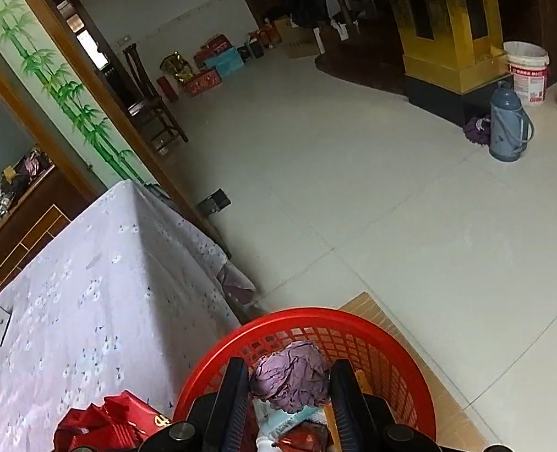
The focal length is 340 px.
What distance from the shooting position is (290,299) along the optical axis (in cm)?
126.3

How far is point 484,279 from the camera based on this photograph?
1.001 meters

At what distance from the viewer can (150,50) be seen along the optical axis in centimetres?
380.2

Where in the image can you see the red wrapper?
[110, 423]

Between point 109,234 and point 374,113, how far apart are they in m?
1.840

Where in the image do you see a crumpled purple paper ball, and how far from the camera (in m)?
(292,376), 0.109 m

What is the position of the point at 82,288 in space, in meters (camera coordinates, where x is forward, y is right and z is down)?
(0.508, -0.341, 0.097)

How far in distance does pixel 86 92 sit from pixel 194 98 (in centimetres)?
295.8

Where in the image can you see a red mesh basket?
[389,345]

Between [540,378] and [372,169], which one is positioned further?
[372,169]

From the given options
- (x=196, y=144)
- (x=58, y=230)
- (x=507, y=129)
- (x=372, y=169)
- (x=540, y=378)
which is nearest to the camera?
(x=540, y=378)

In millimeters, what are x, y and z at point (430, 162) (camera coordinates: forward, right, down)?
(1503, 723, -328)

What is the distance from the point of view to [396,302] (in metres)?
1.084

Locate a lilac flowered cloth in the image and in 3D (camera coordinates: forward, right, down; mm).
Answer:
(88, 308), at (461, -300, 119)

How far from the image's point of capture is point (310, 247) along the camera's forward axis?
1.413 meters

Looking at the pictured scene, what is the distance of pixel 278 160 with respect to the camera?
1.994 meters

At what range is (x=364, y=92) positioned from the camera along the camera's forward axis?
2253 mm

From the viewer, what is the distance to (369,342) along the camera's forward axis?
241 millimetres

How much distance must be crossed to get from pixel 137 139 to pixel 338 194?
92.6 centimetres

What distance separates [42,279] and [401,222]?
1250 millimetres
